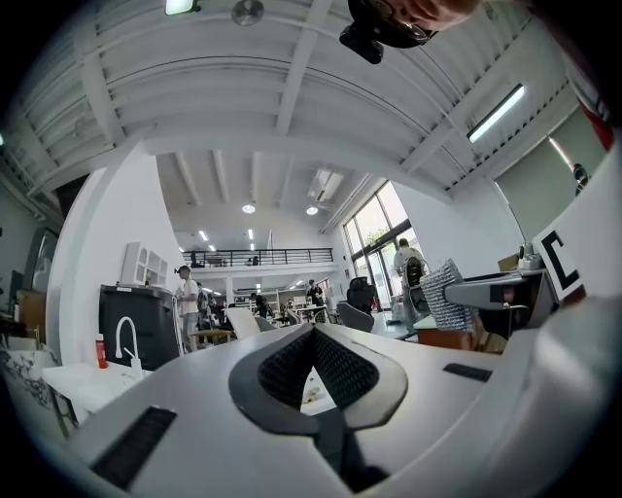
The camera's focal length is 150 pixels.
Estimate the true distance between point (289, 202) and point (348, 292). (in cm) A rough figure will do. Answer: 570 cm
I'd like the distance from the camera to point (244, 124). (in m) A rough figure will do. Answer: Its depth is about 1.07 m.
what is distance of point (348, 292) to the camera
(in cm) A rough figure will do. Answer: 187 cm, roughly.
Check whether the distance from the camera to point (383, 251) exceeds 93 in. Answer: yep
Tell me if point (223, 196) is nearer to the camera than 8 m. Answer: yep
